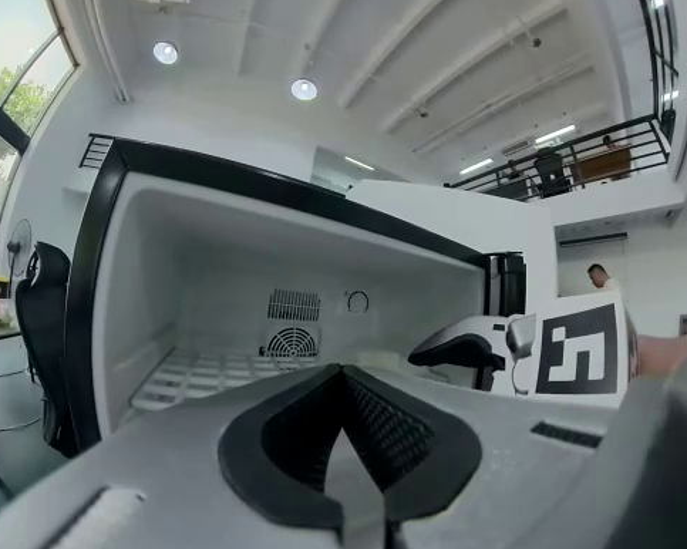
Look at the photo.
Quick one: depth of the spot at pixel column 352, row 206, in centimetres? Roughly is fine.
17 cm.
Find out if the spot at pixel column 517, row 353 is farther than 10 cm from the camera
Yes.
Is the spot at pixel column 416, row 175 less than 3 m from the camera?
No.
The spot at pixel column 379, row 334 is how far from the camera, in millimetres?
419 mm.
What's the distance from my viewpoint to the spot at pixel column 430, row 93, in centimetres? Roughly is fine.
337 cm.
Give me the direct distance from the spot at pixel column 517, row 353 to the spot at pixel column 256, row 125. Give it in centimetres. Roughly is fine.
499 cm.
